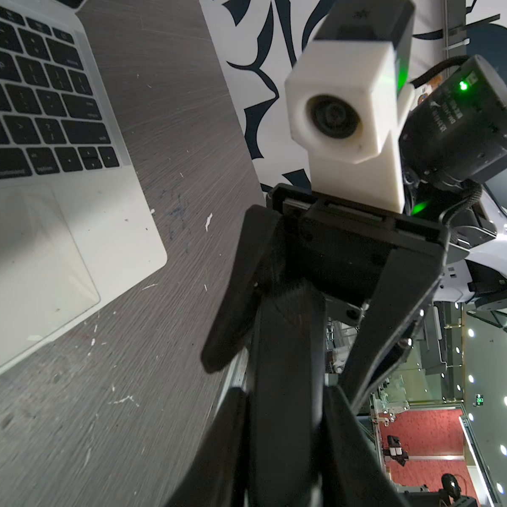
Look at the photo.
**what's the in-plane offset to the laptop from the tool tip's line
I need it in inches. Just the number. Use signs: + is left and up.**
[6.3, 0.8]

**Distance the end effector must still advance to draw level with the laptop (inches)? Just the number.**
3.6

